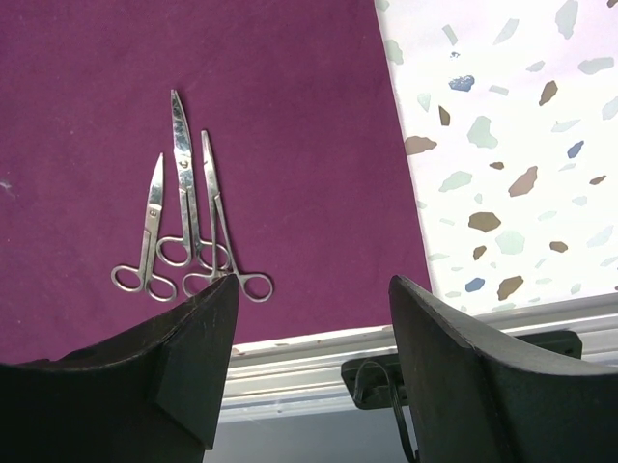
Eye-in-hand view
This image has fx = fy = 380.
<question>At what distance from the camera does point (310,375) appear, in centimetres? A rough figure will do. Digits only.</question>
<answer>37</answer>
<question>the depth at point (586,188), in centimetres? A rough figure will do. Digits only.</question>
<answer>23</answer>
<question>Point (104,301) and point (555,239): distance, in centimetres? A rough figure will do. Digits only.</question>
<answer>36</answer>
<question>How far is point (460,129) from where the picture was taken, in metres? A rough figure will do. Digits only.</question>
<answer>0.22</answer>
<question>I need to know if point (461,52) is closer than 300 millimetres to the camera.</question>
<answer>Yes.</answer>
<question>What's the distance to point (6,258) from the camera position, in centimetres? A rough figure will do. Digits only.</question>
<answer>30</answer>
